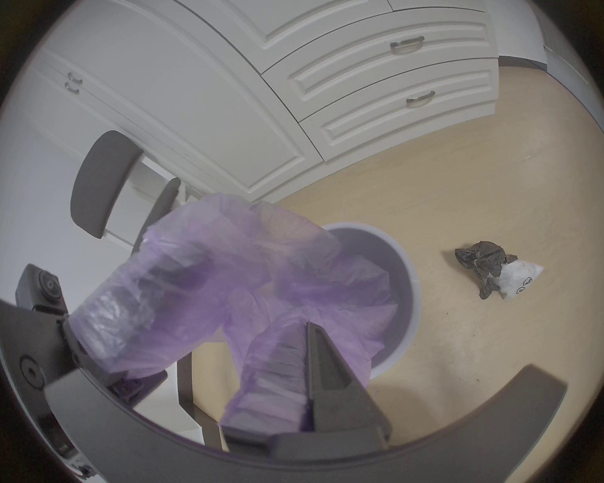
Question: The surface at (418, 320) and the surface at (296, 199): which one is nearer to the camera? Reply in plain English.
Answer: It's the surface at (418, 320).

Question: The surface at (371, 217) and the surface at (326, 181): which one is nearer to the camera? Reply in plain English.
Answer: It's the surface at (371, 217).

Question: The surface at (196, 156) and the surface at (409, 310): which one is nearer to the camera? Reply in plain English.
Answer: It's the surface at (409, 310).

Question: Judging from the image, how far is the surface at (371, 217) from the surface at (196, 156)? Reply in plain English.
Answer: It comes to 653 millimeters.

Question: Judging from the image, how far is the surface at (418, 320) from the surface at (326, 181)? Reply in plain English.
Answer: About 610 millimeters.

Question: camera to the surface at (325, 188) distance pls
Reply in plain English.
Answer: It's roughly 640 millimeters from the lens.

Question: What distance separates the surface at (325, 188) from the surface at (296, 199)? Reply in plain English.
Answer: I get 141 millimeters.

